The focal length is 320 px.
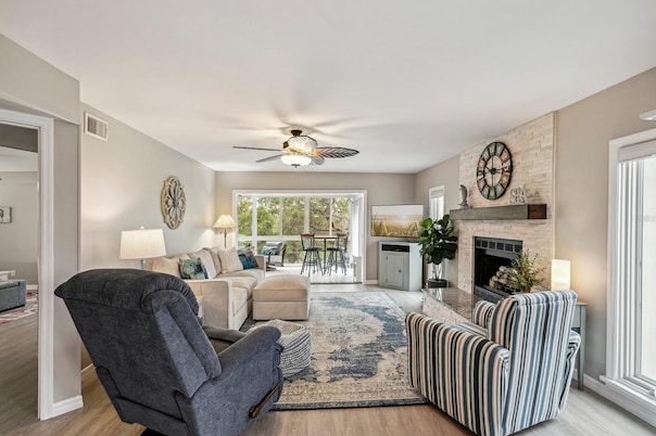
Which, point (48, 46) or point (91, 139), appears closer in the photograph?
point (48, 46)

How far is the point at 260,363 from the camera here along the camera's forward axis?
81.0 inches

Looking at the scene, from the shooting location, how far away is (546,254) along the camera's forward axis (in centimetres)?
331

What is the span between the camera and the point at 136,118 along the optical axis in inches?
135

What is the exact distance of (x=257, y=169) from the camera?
6879 mm

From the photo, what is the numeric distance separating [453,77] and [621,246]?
1897mm

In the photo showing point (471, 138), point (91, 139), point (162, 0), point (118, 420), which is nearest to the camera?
point (162, 0)

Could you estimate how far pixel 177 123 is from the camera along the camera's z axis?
3595 millimetres

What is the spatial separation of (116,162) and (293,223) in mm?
5794

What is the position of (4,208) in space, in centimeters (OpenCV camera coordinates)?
(-307, -9, 303)

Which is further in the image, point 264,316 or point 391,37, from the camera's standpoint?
point 264,316

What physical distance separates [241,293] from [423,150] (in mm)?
3421

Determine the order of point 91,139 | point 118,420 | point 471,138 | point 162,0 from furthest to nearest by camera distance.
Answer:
1. point 471,138
2. point 91,139
3. point 118,420
4. point 162,0

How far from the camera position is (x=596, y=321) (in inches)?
109

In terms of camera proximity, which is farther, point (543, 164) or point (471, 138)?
point (471, 138)

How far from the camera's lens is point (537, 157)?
11.4 ft

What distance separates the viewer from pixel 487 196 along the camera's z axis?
4.40 metres

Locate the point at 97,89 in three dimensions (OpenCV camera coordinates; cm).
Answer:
(-191, -107, 264)

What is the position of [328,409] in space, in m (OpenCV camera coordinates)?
(0.00, 1.46, 2.45)

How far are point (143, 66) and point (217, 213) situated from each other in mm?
5109

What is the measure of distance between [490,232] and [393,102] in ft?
8.06

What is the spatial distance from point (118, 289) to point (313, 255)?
7.39 meters

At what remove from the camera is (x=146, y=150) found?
13.3ft
